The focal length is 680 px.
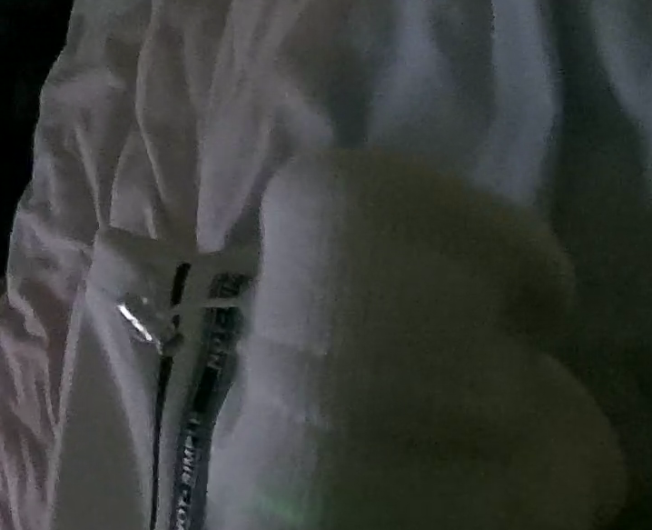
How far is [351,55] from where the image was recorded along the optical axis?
23.1cm

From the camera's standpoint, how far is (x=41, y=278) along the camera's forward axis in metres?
0.46

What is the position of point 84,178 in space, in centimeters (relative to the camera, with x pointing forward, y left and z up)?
(42.5, 15.8, 6.0)

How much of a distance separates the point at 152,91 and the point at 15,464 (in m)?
0.28

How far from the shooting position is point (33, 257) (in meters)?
0.48

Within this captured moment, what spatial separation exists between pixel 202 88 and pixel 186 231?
0.246 feet

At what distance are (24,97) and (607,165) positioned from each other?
1.28 m

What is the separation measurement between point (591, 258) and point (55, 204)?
398mm

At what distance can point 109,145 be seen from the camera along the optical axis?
40.1 centimetres

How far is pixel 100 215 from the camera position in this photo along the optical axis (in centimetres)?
39.8

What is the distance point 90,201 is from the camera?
415 mm

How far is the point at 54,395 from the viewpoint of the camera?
420 mm

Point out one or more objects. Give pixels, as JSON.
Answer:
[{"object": "waistband", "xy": [408, 377]}, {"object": "printed drawstring band", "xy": [199, 414]}]

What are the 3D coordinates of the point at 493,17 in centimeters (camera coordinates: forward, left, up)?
(18.1, -4.8, 7.2)

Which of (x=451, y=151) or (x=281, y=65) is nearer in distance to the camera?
(x=451, y=151)

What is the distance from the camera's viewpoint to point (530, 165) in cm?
15.7

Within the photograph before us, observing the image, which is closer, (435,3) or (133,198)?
(435,3)

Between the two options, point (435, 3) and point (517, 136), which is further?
point (435, 3)
